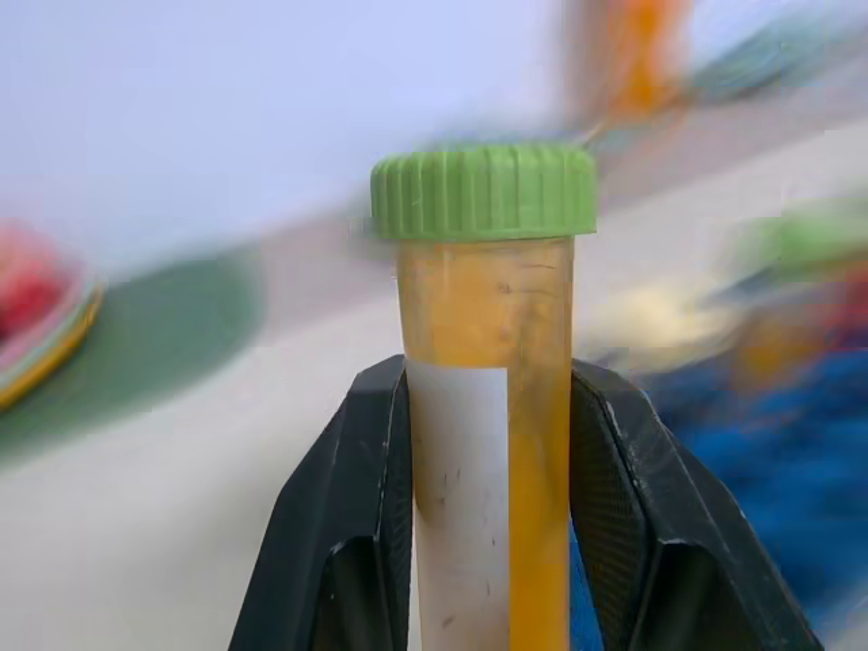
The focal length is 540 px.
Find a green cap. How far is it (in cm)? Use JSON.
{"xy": [478, 193], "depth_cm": 6.7}
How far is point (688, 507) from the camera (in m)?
0.060
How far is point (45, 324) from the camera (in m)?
0.427
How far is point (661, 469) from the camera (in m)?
0.064
